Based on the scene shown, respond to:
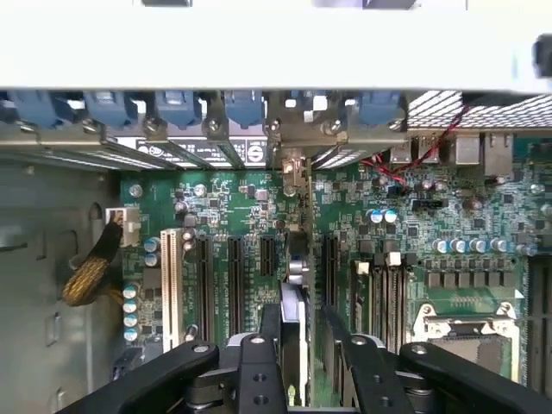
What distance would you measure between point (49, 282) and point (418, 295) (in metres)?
0.22

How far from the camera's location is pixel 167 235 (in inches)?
8.31

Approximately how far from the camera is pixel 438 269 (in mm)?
228

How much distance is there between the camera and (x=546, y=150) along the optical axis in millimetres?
227

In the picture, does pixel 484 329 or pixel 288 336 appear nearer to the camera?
pixel 288 336

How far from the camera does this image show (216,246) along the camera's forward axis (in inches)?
8.80

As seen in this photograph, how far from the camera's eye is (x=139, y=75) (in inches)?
2.77

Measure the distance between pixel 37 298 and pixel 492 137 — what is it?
0.25 meters

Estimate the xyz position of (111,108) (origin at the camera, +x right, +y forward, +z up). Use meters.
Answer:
(-0.048, 0.099, 0.030)

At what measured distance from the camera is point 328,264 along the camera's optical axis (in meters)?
0.22

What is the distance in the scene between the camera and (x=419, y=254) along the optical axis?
0.23 metres

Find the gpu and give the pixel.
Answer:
(295, 297)

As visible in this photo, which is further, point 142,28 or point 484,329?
point 484,329

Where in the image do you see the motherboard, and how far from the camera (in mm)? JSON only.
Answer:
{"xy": [431, 224], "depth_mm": 227}

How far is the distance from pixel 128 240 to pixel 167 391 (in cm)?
13.7

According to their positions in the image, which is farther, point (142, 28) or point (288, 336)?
point (288, 336)

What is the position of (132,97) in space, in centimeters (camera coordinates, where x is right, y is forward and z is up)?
(-4.4, 10.3, 3.4)

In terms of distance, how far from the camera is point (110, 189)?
0.22m

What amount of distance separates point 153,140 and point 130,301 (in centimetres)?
14.1
